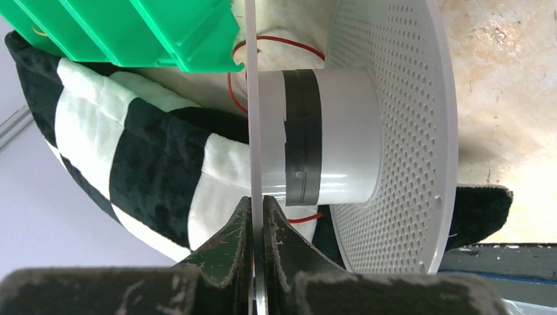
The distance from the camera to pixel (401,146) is 14.6 centimetres.
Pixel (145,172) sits 40.9 centimetres from the camera.
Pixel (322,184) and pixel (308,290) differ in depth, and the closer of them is pixel (308,290).
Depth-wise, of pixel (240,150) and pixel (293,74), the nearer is pixel (293,74).
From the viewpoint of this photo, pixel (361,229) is 20.0 centimetres away.
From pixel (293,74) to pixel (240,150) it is 19.1 centimetres.
